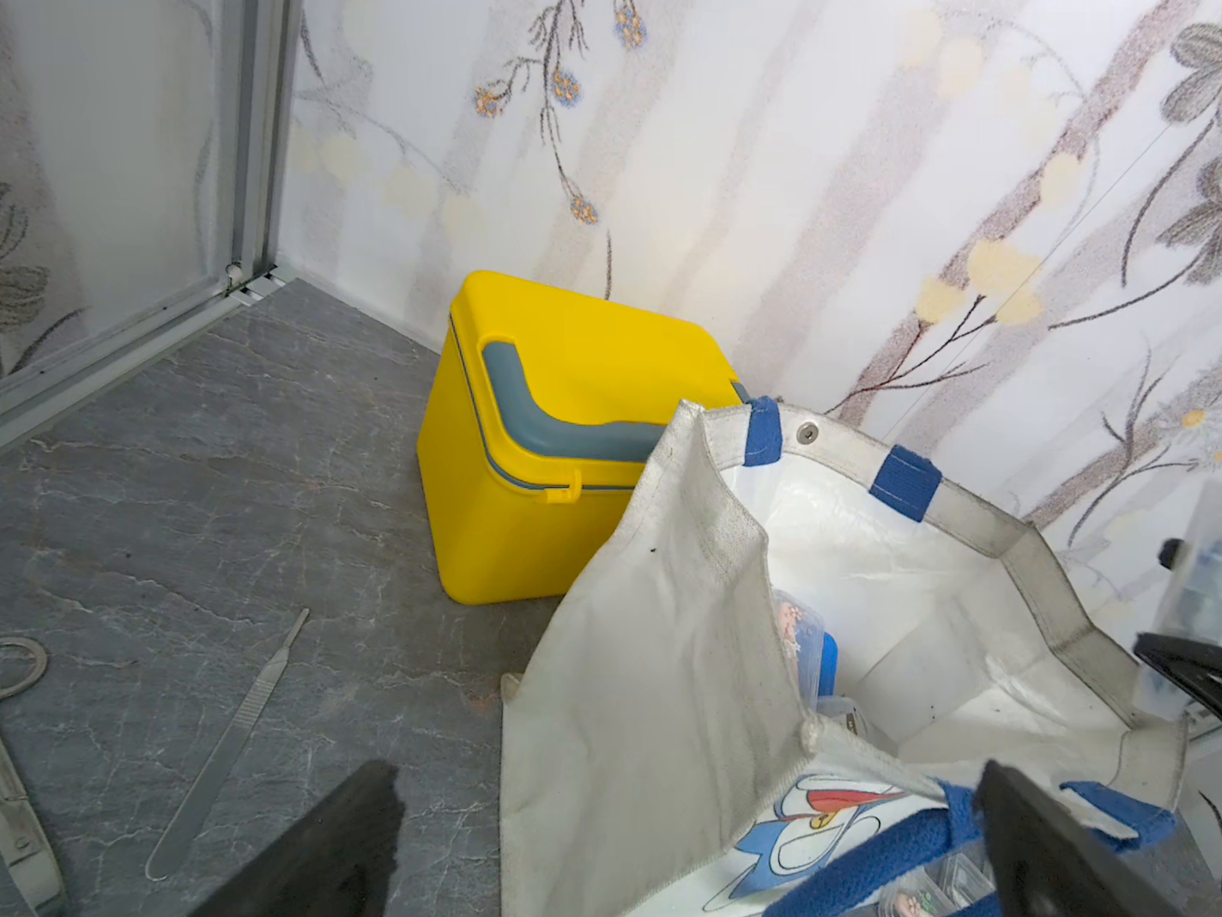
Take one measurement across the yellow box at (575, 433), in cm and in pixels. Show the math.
Actual span ≈ 19.6 cm
Endpoints: (535, 596), (608, 302)
Span in pixels = √((608 − 535)² + (596 − 302)²) = 303 px
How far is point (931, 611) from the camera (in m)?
0.398
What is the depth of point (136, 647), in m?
0.276
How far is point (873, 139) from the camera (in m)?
0.436
